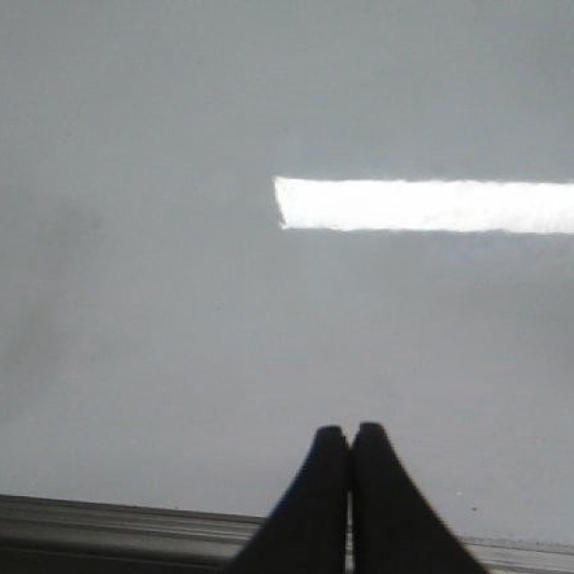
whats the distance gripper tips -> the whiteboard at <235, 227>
Close to 22.1 centimeters.

